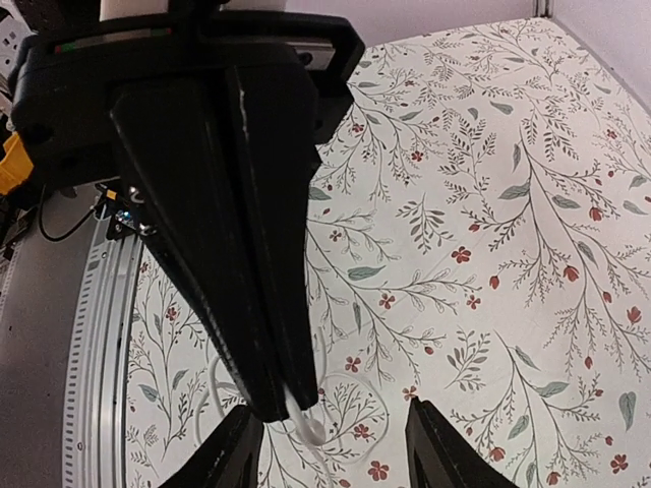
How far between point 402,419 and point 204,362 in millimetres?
197

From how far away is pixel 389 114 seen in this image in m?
0.411

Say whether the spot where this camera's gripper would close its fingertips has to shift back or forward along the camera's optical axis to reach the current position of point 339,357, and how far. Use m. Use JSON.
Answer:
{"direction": "forward", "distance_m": 0.192}

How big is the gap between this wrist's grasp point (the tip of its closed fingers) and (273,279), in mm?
52

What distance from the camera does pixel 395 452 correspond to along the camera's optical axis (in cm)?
23.3

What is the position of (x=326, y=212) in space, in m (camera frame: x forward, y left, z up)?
(0.364, 0.001, 0.030)

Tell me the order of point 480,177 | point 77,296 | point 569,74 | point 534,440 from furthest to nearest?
point 77,296, point 569,74, point 480,177, point 534,440

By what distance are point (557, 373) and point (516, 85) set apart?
0.352 meters

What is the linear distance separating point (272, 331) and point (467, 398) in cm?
23.1

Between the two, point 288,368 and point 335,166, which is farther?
point 335,166

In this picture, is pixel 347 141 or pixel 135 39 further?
pixel 347 141

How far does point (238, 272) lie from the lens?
6.6 cm

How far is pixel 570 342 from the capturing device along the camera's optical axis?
0.229 meters

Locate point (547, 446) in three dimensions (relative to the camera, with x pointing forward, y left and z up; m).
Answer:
(0.196, -0.169, -0.157)

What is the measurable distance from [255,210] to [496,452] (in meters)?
0.261

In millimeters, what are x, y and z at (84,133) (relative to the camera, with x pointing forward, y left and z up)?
(63, 55, 25)

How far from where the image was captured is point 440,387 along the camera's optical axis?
0.814 feet

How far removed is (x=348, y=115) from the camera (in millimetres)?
430

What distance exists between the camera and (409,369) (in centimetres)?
26.3

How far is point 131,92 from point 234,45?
2.7 cm

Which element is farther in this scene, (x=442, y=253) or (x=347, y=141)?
(x=347, y=141)

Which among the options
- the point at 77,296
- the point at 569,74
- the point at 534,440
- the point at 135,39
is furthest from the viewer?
the point at 77,296

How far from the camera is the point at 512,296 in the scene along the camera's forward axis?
264mm

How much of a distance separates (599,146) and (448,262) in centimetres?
23.7

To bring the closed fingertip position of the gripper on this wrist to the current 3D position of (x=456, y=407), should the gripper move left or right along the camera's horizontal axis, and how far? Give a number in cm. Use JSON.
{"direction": "right", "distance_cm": 9.9}

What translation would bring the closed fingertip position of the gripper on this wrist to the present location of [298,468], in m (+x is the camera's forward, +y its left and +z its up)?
(0.153, 0.025, -0.136)

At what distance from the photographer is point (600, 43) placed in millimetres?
363
